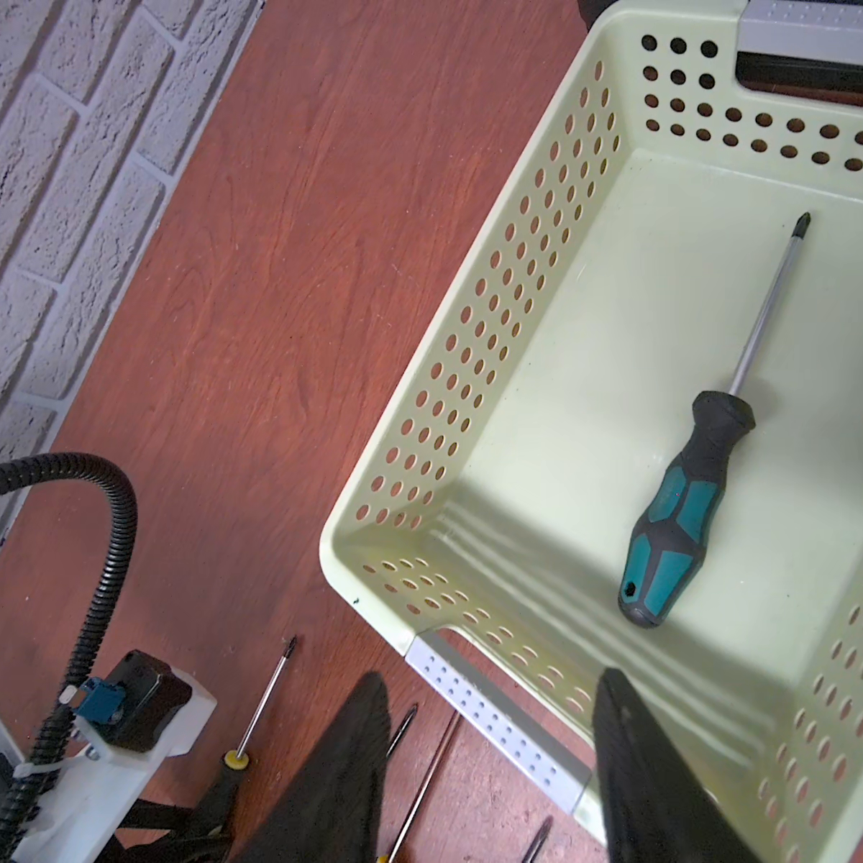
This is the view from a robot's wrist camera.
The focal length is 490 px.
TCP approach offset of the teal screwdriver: 108 mm.
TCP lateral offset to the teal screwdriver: Right 79 mm.
